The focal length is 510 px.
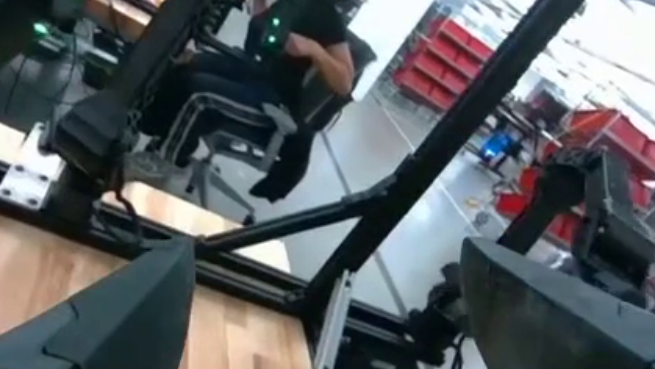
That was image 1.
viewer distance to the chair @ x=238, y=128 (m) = 2.037
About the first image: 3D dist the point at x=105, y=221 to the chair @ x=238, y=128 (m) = 1.441
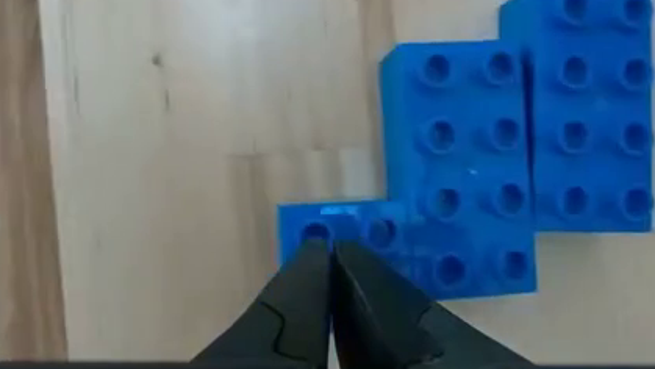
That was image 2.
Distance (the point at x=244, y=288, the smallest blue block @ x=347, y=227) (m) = 0.036
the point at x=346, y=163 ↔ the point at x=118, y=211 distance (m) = 0.063
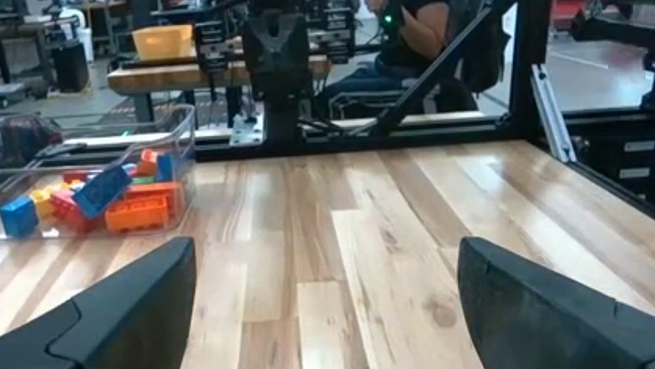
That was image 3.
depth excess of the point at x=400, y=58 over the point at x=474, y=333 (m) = 1.799
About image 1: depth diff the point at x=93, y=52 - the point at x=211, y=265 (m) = 1.831
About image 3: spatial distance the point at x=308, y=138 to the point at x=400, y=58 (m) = 1.242
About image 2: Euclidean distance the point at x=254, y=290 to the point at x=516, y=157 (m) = 0.075
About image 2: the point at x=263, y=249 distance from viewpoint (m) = 0.137
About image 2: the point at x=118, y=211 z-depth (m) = 0.131
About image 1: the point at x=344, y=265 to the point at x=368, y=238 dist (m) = 0.053
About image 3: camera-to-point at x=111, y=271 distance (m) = 0.456
